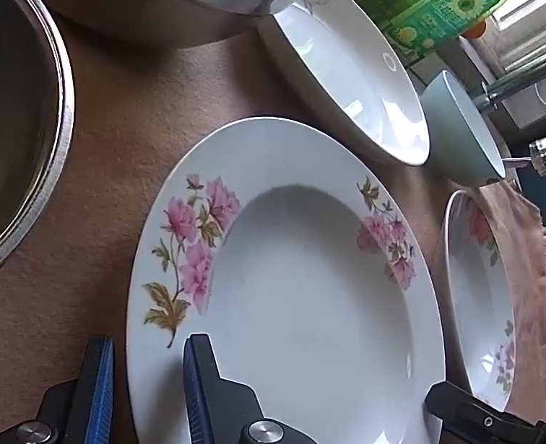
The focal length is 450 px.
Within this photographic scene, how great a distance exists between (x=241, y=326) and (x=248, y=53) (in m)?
0.158

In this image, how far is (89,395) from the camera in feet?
0.267

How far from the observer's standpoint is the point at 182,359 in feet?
0.402

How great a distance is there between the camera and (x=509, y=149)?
0.807 m

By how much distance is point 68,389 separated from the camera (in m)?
0.085

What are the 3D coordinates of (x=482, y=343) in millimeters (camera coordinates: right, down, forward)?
(194, 102, 356)

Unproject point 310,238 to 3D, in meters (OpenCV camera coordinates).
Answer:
(0.018, 0.008, 0.208)

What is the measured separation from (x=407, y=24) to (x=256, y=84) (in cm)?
29.3

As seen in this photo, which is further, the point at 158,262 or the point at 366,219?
the point at 366,219

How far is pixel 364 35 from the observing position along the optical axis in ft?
1.170

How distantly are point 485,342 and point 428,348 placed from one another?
16.8 centimetres

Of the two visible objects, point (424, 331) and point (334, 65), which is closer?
point (424, 331)

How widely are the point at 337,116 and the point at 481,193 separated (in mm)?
345

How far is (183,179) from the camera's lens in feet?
0.470

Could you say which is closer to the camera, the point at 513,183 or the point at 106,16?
the point at 106,16

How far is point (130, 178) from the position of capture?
0.523ft

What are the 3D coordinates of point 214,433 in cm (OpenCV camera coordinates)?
(-0.9, 4.1, 7.9)

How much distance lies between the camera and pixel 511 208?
0.634 metres

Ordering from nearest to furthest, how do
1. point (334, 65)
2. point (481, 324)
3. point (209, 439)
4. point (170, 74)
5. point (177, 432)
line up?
point (209, 439) < point (177, 432) < point (170, 74) < point (334, 65) < point (481, 324)

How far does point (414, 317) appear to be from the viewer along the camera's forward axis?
0.238m

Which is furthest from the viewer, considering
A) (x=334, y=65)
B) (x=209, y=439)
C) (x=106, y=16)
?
(x=334, y=65)

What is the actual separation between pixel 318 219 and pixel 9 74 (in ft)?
0.493

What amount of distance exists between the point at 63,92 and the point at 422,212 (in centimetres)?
30.8
